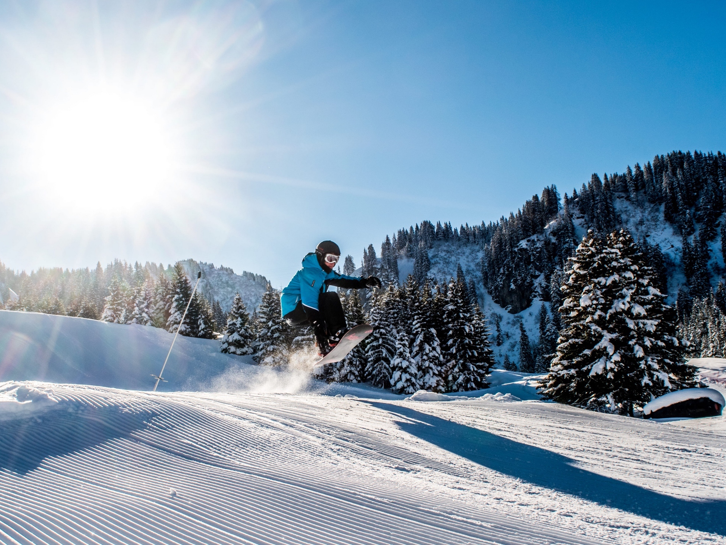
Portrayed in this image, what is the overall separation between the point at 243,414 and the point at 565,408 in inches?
434

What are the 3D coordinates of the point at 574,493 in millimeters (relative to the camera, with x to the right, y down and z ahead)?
(2462, 2566, 4650)

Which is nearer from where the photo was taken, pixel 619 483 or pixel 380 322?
pixel 619 483

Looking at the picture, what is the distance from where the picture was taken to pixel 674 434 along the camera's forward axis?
364 inches

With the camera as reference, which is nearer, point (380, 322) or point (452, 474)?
point (452, 474)

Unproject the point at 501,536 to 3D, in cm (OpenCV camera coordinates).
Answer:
(102, 194, 298)

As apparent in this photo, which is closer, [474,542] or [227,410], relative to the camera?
[474,542]

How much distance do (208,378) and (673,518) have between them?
31755 mm

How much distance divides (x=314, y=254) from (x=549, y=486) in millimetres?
5796

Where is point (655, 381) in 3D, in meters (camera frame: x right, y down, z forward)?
(12.21, 4.59, 16.48)

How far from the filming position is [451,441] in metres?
7.77

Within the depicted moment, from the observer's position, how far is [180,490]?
3.79 m

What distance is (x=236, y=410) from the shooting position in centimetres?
840

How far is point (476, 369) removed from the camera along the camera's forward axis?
34.2 m

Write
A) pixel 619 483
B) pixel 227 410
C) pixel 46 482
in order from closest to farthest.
pixel 46 482 < pixel 619 483 < pixel 227 410

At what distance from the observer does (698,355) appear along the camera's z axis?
7253 centimetres

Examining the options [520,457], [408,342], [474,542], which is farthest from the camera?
[408,342]

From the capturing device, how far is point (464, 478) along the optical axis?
503 cm

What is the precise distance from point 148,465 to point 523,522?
3.76 metres

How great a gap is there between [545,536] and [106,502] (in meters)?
3.43

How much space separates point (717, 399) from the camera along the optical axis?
590 inches

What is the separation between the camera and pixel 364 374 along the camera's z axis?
3787 centimetres

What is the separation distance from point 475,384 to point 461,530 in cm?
3296
